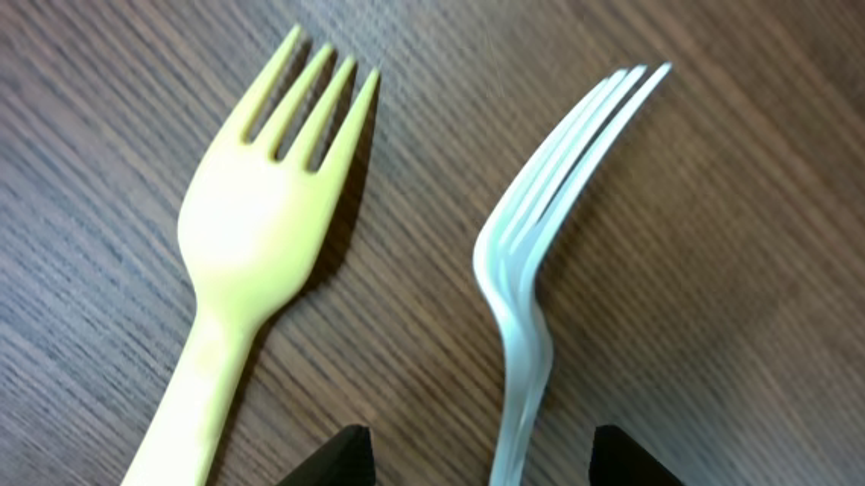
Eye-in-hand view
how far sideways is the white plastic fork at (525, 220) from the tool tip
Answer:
Right by 0.3 inches
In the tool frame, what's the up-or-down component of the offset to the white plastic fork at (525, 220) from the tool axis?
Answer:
Up by 1.5 inches
